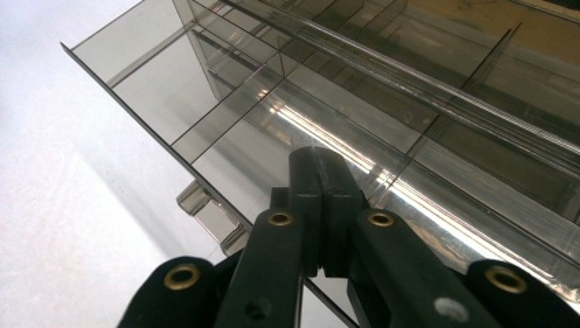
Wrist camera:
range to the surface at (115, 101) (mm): 253
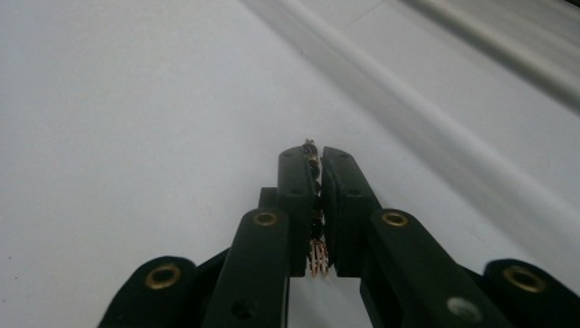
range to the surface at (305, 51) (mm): 161
